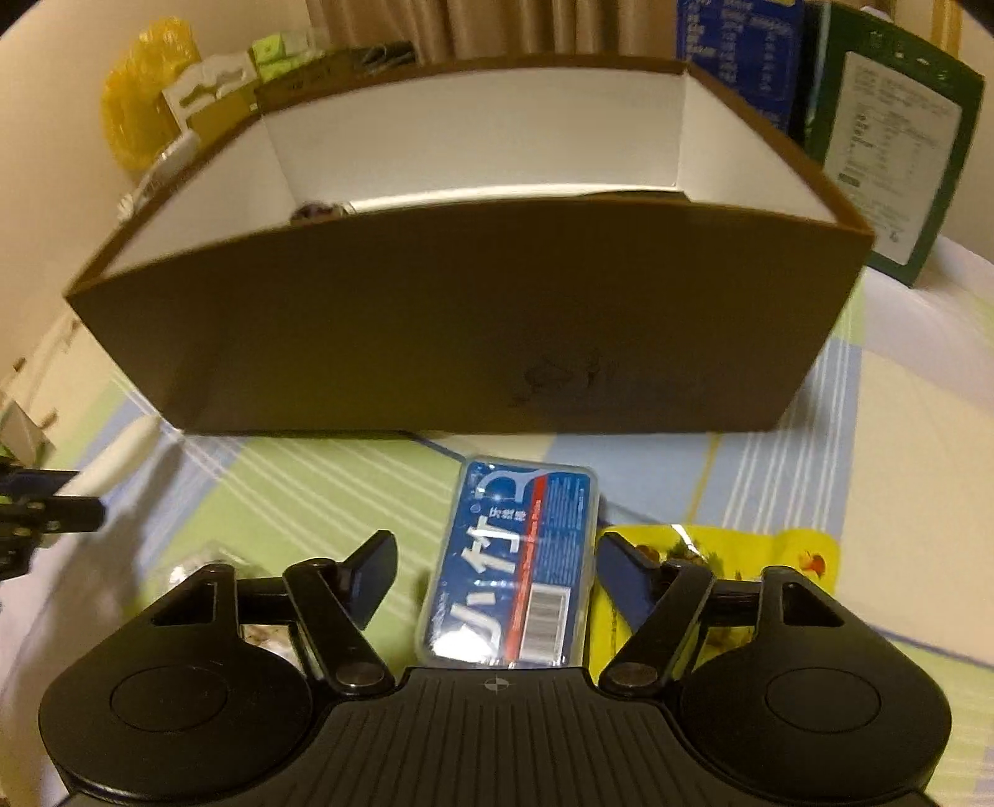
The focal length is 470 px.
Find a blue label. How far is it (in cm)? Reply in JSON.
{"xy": [509, 598], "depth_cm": 12.3}
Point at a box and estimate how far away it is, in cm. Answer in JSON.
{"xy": [484, 292], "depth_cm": 14.2}
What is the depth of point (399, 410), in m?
0.199
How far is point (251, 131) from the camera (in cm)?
26.6
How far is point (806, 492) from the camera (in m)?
0.176
